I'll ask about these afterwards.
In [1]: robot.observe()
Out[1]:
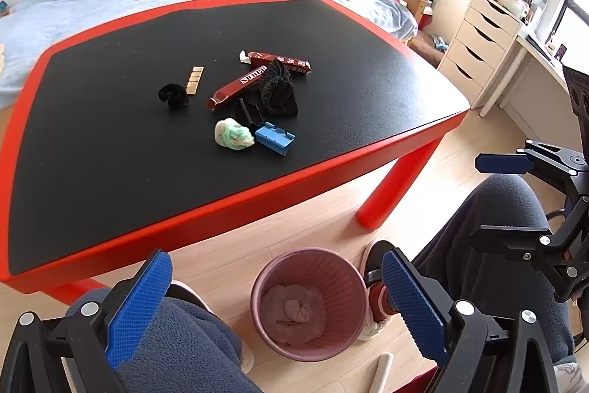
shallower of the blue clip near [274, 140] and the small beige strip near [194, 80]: The blue clip.
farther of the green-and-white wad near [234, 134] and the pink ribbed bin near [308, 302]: The pink ribbed bin.
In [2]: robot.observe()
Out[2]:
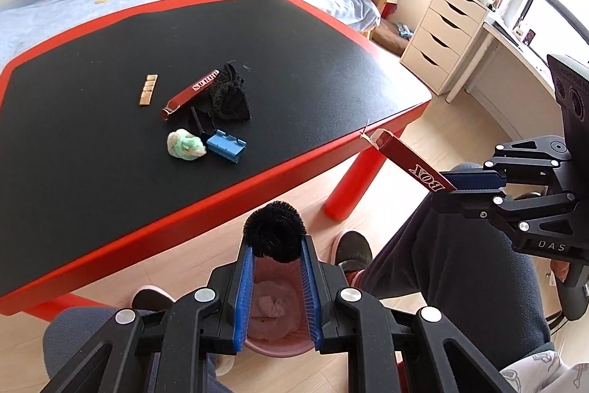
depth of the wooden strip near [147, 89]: 27.3 cm.
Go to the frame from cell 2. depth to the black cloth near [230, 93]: 24.9 cm.
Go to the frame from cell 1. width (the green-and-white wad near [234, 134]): 2.4 cm.
